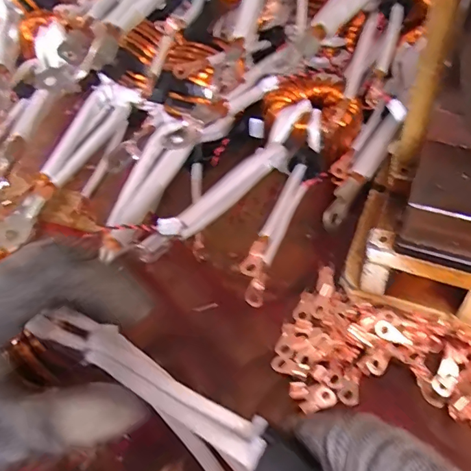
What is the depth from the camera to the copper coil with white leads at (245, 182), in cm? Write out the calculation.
Edge pixels: (358, 103), (246, 301)
Actual span across the line of sight ≈ 17.9 cm
Span in pixels = √((358 − 246)² + (301 − 103)²) = 227 px
Focal length ≈ 470 px
Distance = focal length × actual span / span in pixels = 470 × 17.9 / 227 = 37.1 cm
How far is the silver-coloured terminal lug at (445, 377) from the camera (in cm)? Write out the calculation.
Edge pixels: (454, 360), (437, 394)
Actual span across the line of sight ≈ 2.3 cm
Span in pixels = √((454 − 437)² + (394 − 360)²) = 38 px
Distance = focal length × actual span / span in pixels = 470 × 2.3 / 38 = 28.4 cm
